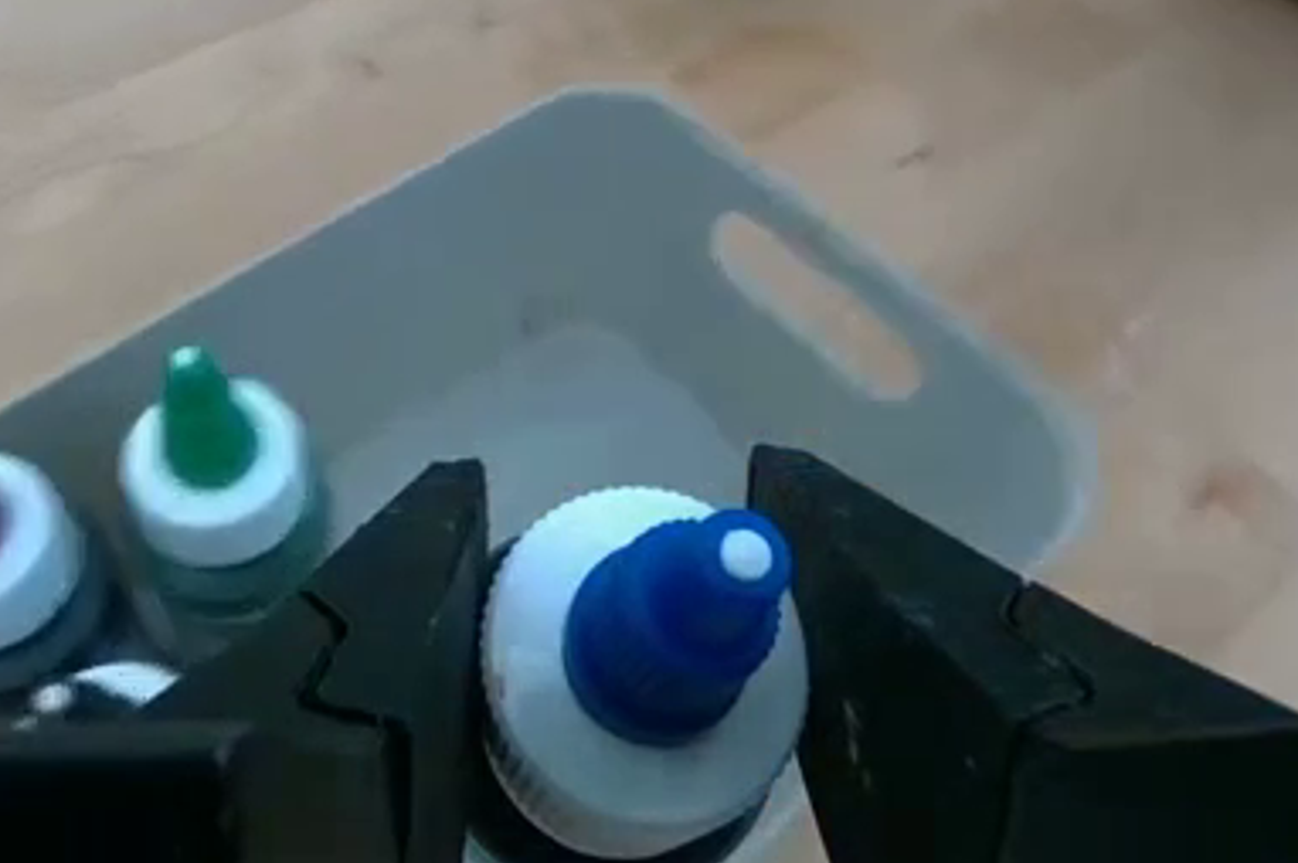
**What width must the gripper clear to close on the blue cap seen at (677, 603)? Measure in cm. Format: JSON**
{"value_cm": 1.2}

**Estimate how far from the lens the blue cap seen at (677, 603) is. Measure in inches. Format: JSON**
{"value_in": 2.8}

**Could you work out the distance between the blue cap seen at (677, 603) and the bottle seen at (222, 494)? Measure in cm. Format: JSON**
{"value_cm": 10.6}

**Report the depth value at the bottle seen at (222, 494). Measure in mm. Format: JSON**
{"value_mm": 162}

